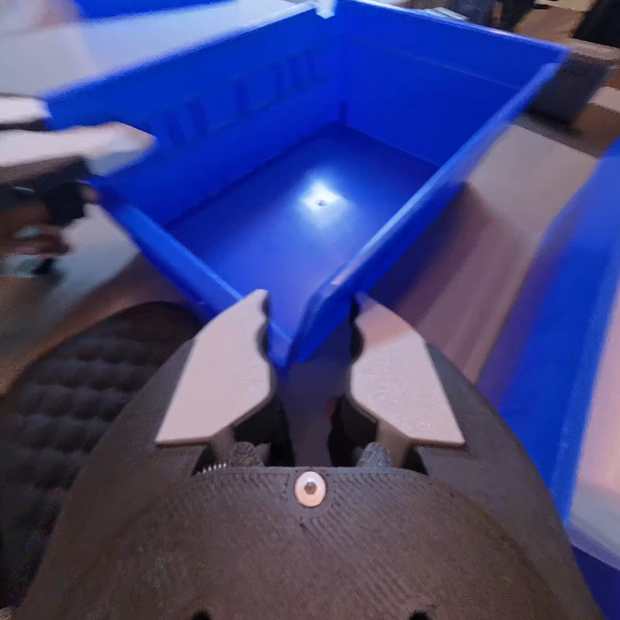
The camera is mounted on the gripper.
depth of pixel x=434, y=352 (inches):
3
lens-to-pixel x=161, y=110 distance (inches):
8
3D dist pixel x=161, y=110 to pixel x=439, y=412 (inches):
10
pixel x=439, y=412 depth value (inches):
3
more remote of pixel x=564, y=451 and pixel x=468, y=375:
pixel x=468, y=375
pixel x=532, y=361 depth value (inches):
4
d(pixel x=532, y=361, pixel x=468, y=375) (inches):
3
